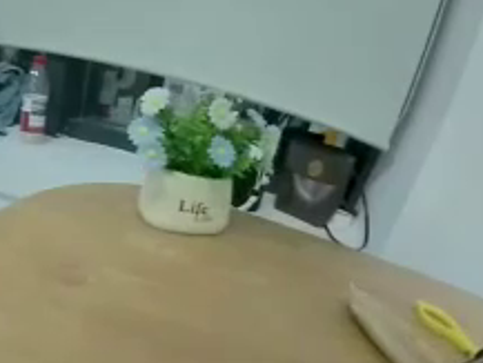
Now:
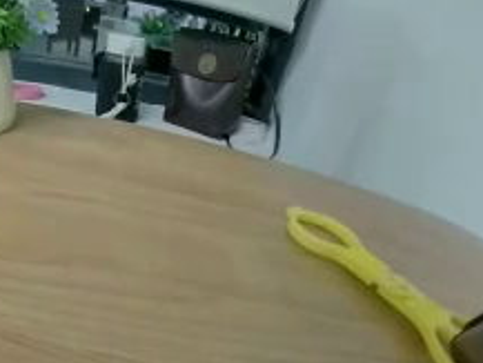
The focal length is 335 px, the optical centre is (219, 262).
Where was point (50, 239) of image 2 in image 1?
[311, 319]
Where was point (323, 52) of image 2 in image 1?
[416, 167]
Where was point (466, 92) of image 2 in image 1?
out of view
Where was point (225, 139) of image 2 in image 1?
[325, 228]
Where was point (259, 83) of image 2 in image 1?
[351, 181]
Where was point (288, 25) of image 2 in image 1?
[385, 144]
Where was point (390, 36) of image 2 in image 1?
[463, 165]
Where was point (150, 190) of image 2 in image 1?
[335, 287]
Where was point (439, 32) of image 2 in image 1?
out of view
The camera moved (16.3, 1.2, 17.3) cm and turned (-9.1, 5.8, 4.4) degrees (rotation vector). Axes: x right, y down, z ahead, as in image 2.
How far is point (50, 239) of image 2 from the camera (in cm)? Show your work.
In image 1: (311, 319)
Lens distortion: too large to triangulate
Depth ≈ 18.5 cm
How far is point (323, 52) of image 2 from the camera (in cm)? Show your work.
In image 1: (416, 167)
Lens distortion: too large to triangulate
Depth ≈ 46.4 cm
